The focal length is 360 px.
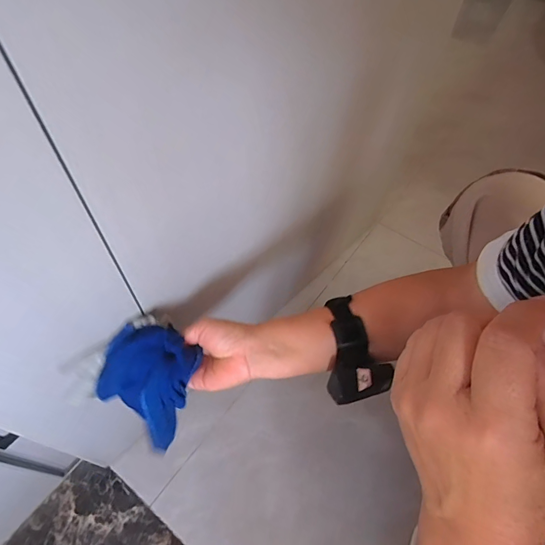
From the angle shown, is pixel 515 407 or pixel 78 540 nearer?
pixel 515 407

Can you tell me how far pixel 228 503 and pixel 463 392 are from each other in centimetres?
55.3

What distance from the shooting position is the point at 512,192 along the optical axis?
45.6 cm

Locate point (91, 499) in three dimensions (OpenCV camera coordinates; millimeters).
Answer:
(-290, 363, 577)

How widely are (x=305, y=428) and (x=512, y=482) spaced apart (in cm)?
53.7

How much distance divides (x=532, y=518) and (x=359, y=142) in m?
1.09

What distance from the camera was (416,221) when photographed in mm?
919

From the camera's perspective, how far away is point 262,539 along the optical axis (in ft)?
1.85

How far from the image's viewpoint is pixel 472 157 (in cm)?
113.0

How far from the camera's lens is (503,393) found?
0.15m

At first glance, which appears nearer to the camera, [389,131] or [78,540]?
[78,540]

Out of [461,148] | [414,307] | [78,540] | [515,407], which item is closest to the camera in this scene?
[515,407]

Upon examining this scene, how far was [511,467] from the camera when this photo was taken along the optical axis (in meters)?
0.15

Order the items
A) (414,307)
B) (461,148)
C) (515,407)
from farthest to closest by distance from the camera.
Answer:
(461,148) → (414,307) → (515,407)

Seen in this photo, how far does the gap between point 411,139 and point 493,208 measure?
758 millimetres

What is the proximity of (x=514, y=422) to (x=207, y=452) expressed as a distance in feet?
1.88

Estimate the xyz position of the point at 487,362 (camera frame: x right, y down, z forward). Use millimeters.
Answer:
(93, 39, 156)

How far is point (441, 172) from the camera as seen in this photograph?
110.1 cm

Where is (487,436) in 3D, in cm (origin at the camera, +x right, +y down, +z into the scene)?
(9.1, 6.9, 15.2)

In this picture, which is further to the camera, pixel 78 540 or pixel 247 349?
pixel 78 540

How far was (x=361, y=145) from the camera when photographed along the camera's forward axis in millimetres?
1107

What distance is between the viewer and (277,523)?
0.58m

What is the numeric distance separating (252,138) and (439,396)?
84.3 cm
